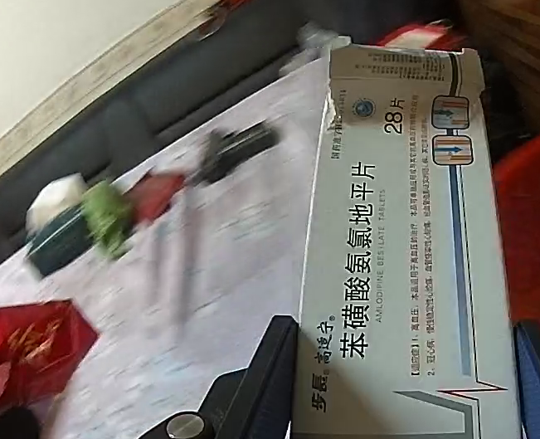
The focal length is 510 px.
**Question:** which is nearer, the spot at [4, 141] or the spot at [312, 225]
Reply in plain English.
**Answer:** Between the spot at [4, 141] and the spot at [312, 225], the one that comes first in depth is the spot at [312, 225].

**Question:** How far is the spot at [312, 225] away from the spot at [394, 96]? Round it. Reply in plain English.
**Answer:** The straight-line distance between the spot at [312, 225] and the spot at [394, 96] is 0.05 m.

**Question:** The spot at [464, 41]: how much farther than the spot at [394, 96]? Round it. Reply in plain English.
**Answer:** From the camera, the spot at [464, 41] is more distant than the spot at [394, 96] by 0.99 m.

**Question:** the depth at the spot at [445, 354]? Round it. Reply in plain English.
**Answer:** The spot at [445, 354] lies at roughly 0.11 m from the camera.

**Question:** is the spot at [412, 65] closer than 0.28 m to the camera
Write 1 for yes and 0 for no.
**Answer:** 1

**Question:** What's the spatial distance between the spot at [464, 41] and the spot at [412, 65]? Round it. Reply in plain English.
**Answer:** The spot at [412, 65] lies at a distance from the spot at [464, 41] of about 1.15 m.

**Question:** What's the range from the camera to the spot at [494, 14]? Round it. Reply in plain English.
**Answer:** The camera is separated from the spot at [494, 14] by 0.91 m.

